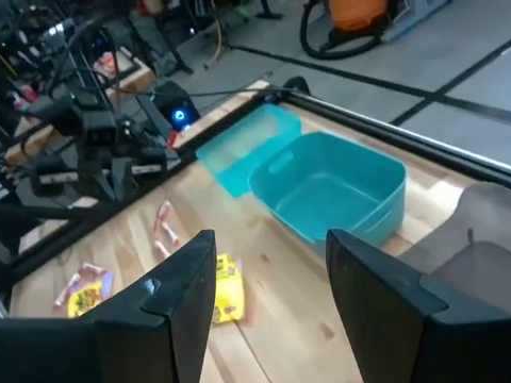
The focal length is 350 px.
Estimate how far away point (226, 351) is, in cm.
41.7
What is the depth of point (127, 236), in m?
0.68
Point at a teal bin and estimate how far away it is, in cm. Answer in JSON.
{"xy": [328, 185], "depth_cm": 54.8}
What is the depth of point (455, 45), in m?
2.20
